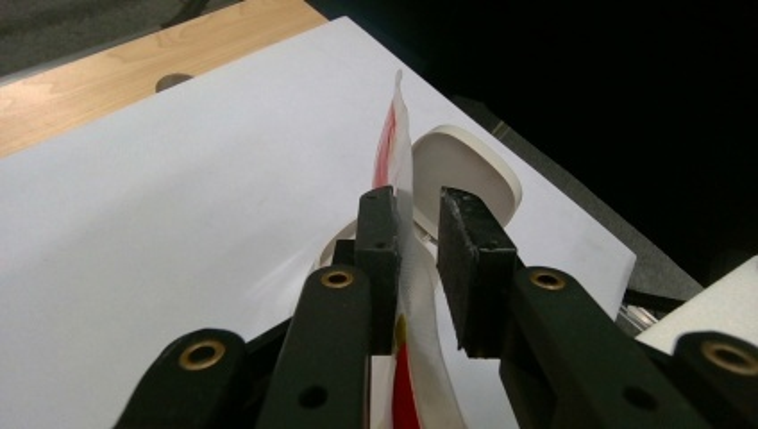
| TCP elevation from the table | 22.7 centimetres |
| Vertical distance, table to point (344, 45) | 0.0 centimetres |
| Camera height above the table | 31.6 centimetres |
